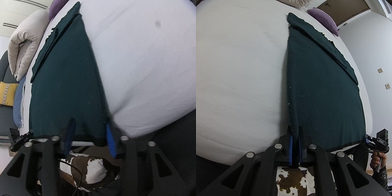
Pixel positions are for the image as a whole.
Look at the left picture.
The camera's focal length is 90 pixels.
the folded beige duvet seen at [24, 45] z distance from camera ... 67 cm
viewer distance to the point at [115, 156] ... 7 cm
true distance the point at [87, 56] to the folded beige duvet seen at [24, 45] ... 106 cm
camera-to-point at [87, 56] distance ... 17 cm
